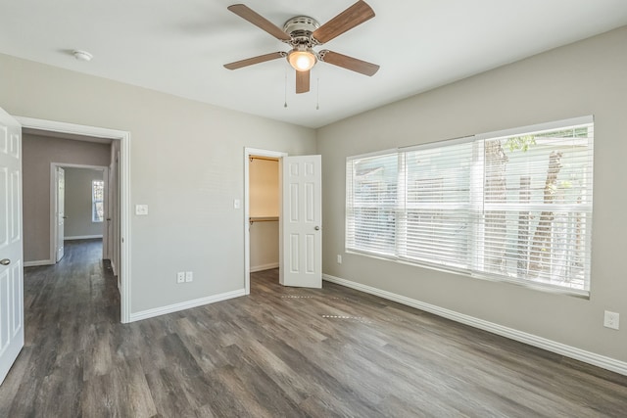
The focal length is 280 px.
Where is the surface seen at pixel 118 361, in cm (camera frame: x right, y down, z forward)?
(-163, 128, 230)

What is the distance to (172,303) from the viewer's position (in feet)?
11.1

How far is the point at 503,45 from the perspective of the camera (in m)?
2.33

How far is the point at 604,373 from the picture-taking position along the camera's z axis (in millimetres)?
2131

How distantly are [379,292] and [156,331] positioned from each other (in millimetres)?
2772

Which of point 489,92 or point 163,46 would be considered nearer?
point 163,46

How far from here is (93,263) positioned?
5895 mm

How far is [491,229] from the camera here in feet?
9.29

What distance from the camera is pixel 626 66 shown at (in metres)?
2.09

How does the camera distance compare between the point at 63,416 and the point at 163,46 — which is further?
the point at 163,46

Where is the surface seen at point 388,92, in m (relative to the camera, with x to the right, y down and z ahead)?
(0.91, -1.42, 3.34)

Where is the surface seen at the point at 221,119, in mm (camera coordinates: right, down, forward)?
(-1250, -1216, 3756)

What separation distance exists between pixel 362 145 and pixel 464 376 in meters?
3.03

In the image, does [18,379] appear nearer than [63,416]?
No

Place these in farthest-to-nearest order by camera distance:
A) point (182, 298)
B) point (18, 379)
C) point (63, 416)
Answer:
1. point (182, 298)
2. point (18, 379)
3. point (63, 416)

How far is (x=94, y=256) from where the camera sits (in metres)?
6.62

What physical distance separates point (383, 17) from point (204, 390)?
297 centimetres

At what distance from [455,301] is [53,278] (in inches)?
246

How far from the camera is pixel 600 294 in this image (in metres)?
2.22

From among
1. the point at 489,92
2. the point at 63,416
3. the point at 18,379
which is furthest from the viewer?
the point at 489,92

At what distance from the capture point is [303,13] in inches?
76.4

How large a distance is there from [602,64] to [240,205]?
12.9 ft

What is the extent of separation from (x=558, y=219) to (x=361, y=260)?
2380mm
